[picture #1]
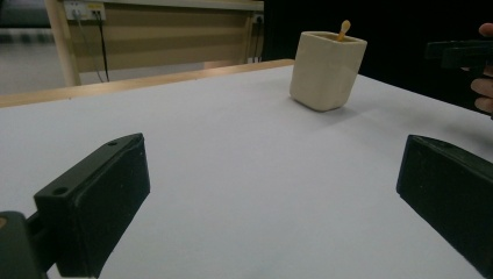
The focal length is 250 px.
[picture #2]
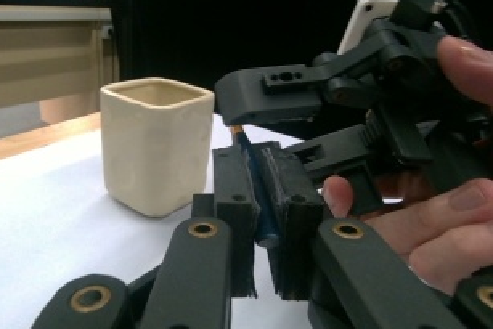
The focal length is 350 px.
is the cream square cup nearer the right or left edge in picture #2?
left
